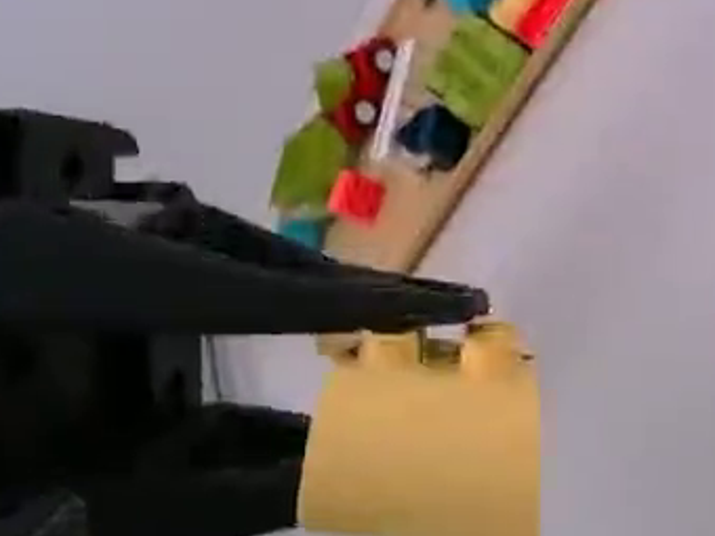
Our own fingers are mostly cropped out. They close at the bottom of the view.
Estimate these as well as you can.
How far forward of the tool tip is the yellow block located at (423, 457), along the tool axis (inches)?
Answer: 0.7 in.
